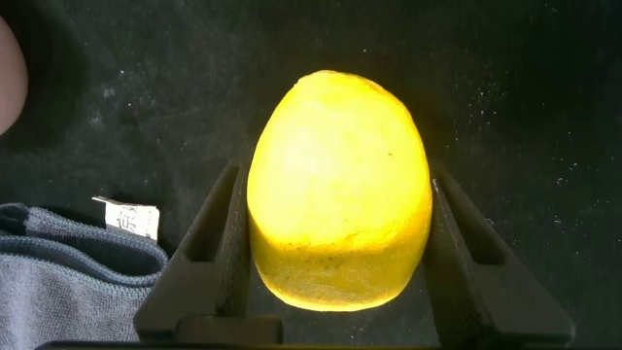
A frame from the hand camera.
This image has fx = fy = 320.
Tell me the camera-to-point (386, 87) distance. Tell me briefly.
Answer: The camera is 11.2 centimetres from point (386, 87).
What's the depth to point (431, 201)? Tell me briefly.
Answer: Roughly 10.6 centimetres from the viewpoint.
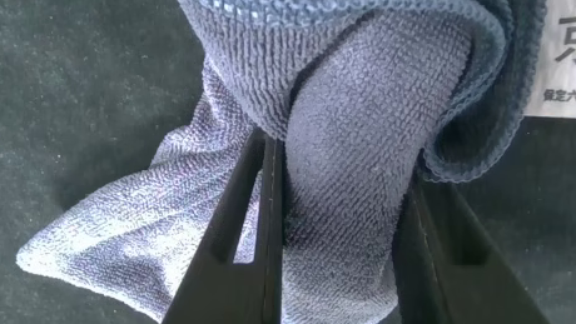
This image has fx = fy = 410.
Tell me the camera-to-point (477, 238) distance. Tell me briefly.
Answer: The camera is 8.7 centimetres from point (477, 238).
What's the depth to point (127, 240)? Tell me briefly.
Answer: Roughly 15.1 centimetres from the viewpoint.
